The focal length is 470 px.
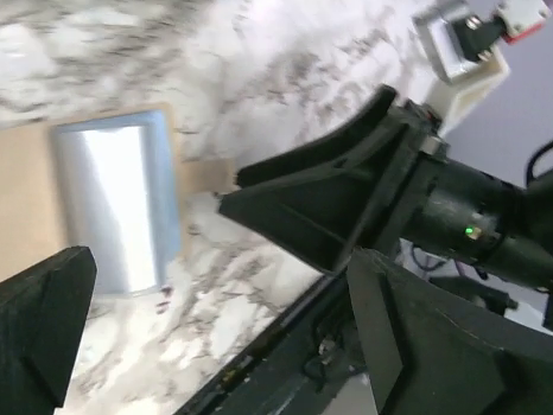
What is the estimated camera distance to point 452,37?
24.5 centimetres

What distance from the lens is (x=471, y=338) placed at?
8.0 cm

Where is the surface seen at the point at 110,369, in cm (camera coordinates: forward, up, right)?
(28.6, -10.2, -10.4)

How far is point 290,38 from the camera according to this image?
1.265ft

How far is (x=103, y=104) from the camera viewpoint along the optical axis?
257 millimetres

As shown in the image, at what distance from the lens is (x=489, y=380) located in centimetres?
7.2

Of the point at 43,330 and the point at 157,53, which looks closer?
the point at 43,330

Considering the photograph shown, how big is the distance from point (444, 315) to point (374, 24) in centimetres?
46.5

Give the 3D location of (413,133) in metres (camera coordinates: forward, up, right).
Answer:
(0.234, 0.037, 0.067)

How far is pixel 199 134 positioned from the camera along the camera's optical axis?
320 millimetres

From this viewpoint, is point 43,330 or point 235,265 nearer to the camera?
point 43,330

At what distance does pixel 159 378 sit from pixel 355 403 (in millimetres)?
330

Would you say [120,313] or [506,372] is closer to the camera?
[506,372]

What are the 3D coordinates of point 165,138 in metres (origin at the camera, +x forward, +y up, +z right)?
(0.286, 0.043, -0.070)

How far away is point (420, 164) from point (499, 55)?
70 millimetres

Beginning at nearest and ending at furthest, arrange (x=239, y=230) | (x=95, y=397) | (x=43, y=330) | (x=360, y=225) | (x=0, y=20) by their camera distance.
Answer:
(x=43, y=330)
(x=0, y=20)
(x=360, y=225)
(x=95, y=397)
(x=239, y=230)

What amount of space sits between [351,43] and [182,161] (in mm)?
246

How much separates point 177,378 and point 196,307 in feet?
0.173

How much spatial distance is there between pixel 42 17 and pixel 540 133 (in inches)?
25.06

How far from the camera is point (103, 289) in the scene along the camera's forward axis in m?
0.256

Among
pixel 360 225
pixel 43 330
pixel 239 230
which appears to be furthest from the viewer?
pixel 239 230

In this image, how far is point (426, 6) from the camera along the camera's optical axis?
599 mm

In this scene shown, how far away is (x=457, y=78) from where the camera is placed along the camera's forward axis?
251 millimetres
